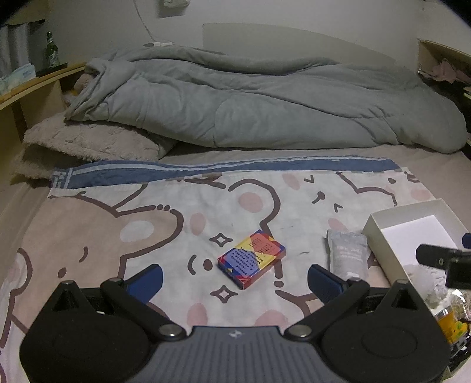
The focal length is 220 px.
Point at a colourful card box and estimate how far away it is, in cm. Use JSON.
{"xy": [252, 258], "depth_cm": 32.1}
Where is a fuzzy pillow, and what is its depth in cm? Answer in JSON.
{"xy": [85, 141], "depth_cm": 42.5}
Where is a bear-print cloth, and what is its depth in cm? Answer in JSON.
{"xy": [182, 212], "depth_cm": 40.1}
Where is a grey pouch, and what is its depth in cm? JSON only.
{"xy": [348, 255], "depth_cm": 30.6}
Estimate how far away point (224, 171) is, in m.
0.462
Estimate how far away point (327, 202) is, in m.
0.423
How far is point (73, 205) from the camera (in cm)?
38.5
